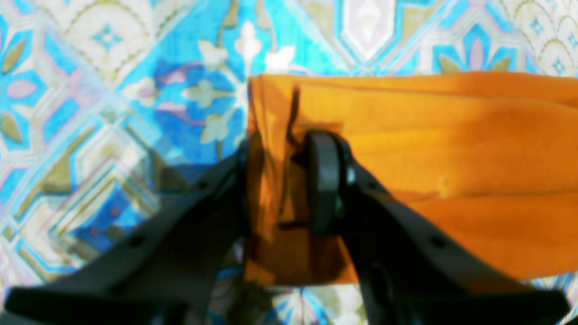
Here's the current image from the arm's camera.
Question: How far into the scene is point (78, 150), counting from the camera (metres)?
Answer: approximately 0.117 metres

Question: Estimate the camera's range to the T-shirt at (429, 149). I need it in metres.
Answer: approximately 0.121 metres

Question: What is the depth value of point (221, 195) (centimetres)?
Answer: approximately 8.3 centimetres

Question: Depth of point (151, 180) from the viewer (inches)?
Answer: approximately 4.7 inches

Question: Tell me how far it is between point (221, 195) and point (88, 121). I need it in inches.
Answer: approximately 3.5 inches

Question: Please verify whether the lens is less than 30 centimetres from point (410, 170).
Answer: yes

